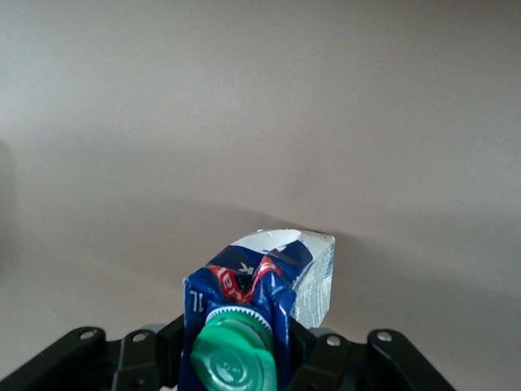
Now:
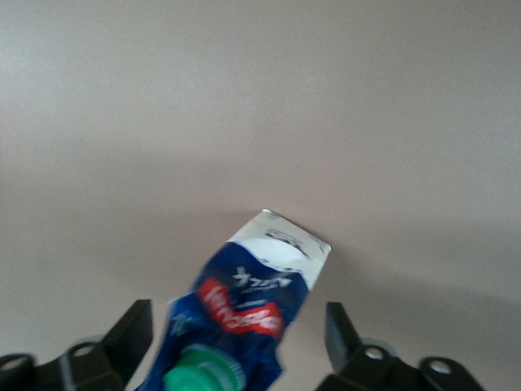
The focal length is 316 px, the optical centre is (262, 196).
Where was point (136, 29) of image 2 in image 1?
[167, 98]
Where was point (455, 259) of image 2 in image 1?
[479, 339]
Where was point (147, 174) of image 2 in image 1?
[174, 238]
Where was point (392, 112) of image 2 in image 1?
[421, 198]
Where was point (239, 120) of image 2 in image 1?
[269, 194]
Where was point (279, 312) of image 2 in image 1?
moved
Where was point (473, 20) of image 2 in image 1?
[502, 119]
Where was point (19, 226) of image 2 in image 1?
[41, 277]
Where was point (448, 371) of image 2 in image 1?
on the gripper
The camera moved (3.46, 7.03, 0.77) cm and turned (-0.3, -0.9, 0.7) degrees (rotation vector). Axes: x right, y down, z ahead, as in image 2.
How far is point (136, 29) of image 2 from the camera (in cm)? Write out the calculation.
Same point in image 1: (167, 98)
Lens distortion: small
Corrected for the turn = (167, 98) rotated by (0.3, 0.9, -0.7) degrees = (171, 98)
Shift in y = 98 - 29 = 69 px
Pixels from centre = 98 - 196 = -98 px
Depth = (focal length * move down - pixels from centre * move ahead) / shift = (316 * 7.03 - (-98) * 0.77) / 69 = (2221.48 - (-75.46)) / 69 = 2296.94 / 69 = 33.3 cm
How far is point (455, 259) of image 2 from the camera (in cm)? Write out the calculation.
Same point in image 1: (479, 339)
Lens distortion: small
Corrected for the turn = (479, 339) rotated by (0.3, 0.9, -0.7) degrees = (488, 336)
Shift in y = 336 - 259 = 77 px
Pixels from centre = 336 - 196 = 140 px
Depth = (focal length * move down - pixels from centre * move ahead) / shift = (316 * 7.03 - 140 * 0.77) / 77 = (2221.48 - 107.8) / 77 = 2113.68 / 77 = 27.5 cm
